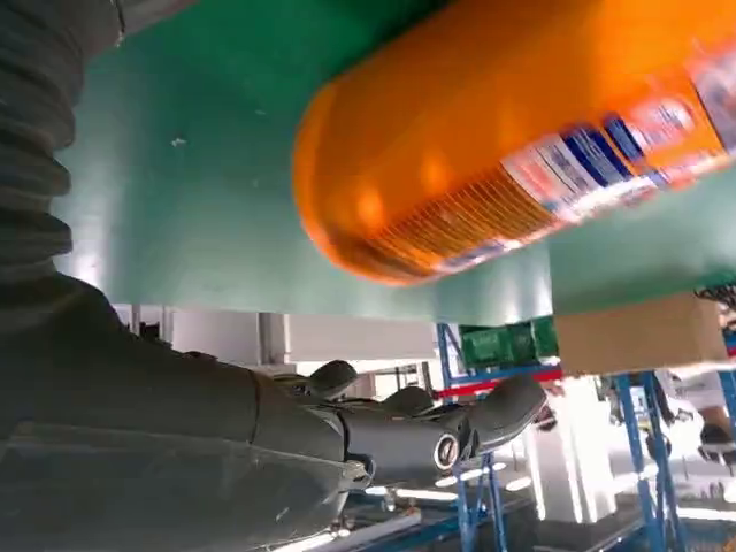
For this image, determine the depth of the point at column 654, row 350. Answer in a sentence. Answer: It's 72.7 centimeters away.
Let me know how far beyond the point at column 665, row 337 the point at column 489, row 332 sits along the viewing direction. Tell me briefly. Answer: 215.1 centimeters farther.
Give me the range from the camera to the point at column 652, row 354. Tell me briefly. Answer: Estimated at 72.8 centimeters.
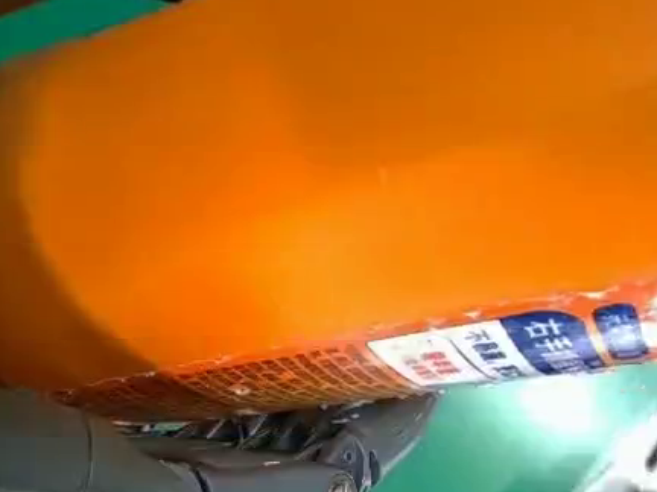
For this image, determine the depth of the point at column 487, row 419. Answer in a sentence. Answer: It's 51.1 centimeters away.
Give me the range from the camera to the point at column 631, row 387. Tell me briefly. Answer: Estimated at 67.0 centimeters.
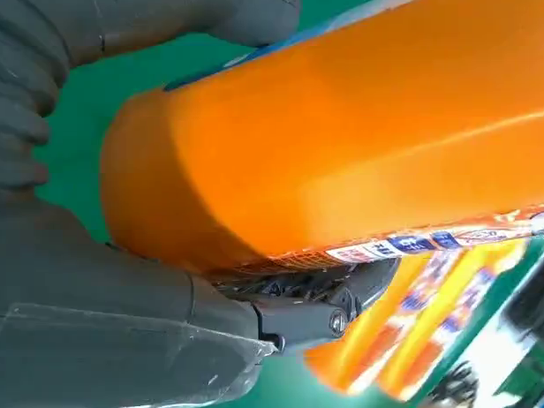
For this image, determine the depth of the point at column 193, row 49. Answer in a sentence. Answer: It's 20.3 centimeters away.
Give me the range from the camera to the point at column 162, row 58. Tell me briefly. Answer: Estimated at 19.8 centimeters.
